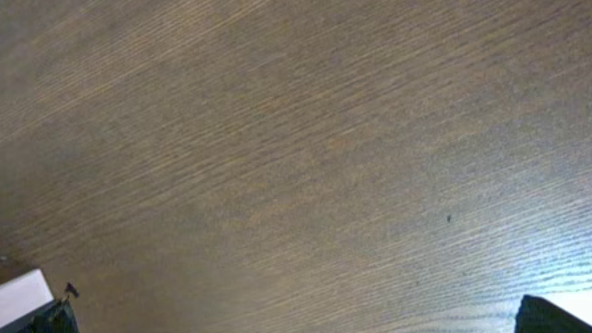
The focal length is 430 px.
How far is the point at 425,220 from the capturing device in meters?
0.312

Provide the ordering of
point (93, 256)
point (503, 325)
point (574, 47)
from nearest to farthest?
point (574, 47), point (503, 325), point (93, 256)

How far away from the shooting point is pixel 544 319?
8.6 centimetres

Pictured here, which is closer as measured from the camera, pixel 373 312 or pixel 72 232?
pixel 373 312

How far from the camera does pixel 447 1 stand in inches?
11.57

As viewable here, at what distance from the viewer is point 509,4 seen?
0.947 feet

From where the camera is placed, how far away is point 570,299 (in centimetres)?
30.4

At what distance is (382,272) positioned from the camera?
32.0 centimetres

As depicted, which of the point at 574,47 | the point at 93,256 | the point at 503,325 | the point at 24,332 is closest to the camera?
the point at 24,332

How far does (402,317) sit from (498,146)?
0.465 feet

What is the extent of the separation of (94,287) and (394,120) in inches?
10.96

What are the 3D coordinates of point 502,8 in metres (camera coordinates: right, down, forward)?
(0.138, -0.106, 0.290)

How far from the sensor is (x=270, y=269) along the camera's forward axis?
0.332 meters

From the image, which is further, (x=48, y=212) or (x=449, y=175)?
(x=48, y=212)

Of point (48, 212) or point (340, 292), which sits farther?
point (48, 212)

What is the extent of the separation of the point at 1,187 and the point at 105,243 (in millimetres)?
104

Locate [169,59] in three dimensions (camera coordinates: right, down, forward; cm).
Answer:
(-9.7, -8.2, 32.6)

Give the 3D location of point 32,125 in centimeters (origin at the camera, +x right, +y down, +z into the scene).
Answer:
(-21.7, -3.4, 34.8)

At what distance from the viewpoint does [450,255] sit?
12.29 inches

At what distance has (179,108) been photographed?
0.329 m

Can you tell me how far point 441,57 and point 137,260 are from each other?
280mm

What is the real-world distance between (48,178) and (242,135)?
17.1 cm

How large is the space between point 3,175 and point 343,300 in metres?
0.301
